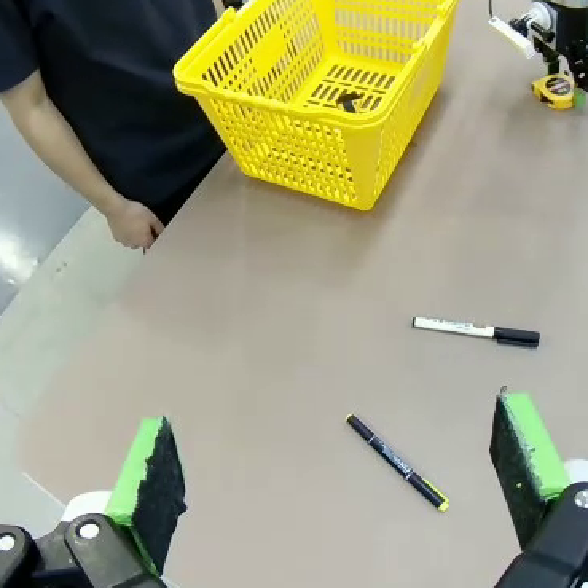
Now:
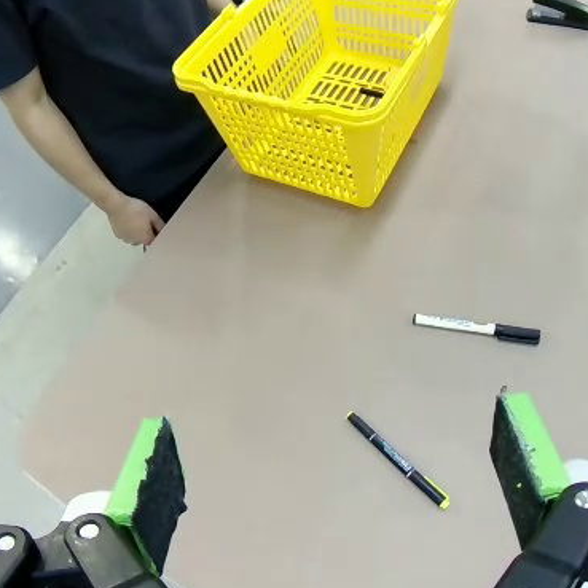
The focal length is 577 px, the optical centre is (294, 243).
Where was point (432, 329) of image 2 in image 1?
[431, 331]
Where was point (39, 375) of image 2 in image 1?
[38, 376]
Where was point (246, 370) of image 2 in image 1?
[245, 372]
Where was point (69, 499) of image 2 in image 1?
[68, 499]
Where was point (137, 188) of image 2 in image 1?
[137, 192]
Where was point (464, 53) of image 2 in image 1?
[464, 56]
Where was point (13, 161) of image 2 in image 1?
[13, 163]
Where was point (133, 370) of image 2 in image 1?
[132, 372]
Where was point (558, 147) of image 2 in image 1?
[557, 150]
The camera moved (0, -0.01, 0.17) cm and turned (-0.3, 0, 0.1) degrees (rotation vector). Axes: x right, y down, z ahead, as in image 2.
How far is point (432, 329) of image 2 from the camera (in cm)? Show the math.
Same point in image 1: (431, 331)
Lens distortion: small
Without the rotation = (431, 331) rotated by (0.3, 0, -0.1) degrees = (431, 328)
Shift in x = 431 - 432 = -1 px, too small to triangulate
Depth: about 60.0 cm
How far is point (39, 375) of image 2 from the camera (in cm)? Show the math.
Same point in image 1: (38, 376)
Lens distortion: too large to triangulate
Depth: about 167.1 cm
